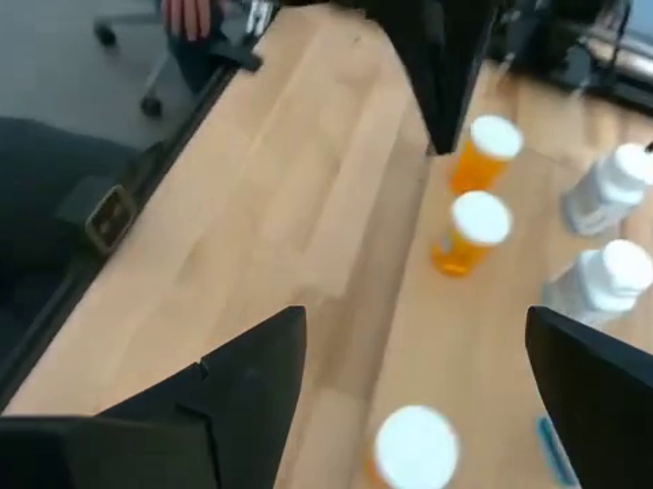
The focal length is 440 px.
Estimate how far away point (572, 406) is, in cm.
8.5
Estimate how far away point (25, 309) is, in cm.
32.8
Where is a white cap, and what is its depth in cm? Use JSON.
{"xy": [415, 440], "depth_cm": 23.2}
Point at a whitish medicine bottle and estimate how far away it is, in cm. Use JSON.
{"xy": [608, 192], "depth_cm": 38.2}
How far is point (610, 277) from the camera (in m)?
0.310
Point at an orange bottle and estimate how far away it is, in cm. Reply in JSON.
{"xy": [494, 144], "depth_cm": 37.1}
